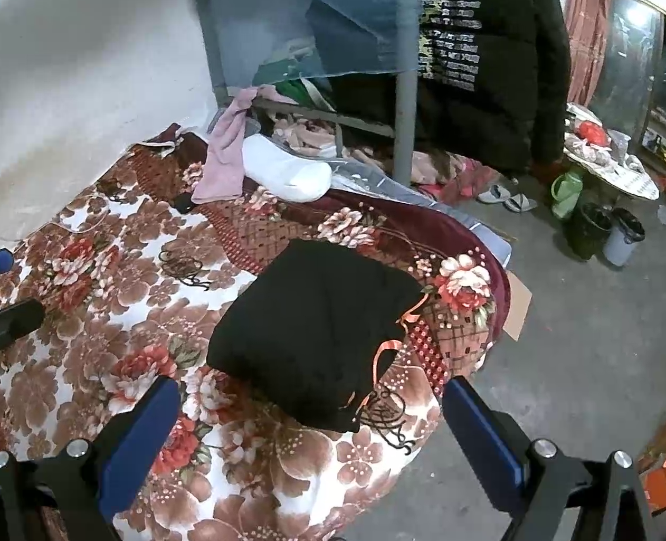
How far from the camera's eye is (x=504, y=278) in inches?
25.22

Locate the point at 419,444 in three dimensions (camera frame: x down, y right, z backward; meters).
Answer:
(0.301, 0.156, -0.493)

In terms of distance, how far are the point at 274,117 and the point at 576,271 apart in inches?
68.55

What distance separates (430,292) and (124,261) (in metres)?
0.792

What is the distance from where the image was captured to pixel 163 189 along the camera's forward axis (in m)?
0.965

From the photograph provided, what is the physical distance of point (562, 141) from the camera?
655 millimetres

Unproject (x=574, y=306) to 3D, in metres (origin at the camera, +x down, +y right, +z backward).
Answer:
(0.161, 1.244, -1.309)

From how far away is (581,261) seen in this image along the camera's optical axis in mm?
1526

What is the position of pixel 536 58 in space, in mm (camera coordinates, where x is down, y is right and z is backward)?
(-440, 425, -456)

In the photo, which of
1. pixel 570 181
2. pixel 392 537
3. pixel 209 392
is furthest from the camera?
pixel 570 181

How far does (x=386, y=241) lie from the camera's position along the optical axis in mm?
692

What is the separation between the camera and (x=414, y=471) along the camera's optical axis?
2.938 feet

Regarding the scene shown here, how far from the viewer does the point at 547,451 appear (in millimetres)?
64

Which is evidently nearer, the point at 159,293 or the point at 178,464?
the point at 178,464

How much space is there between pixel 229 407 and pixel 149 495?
0.728 ft

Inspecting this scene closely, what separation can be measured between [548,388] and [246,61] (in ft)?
5.847

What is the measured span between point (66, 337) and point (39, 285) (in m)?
0.324

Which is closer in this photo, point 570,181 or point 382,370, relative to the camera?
point 382,370

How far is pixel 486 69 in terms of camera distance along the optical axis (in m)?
0.520

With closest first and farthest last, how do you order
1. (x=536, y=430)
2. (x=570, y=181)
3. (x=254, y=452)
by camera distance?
(x=254, y=452) < (x=536, y=430) < (x=570, y=181)

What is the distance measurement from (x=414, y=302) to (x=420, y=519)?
0.787m

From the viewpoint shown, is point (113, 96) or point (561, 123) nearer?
point (561, 123)

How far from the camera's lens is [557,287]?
4.595 feet
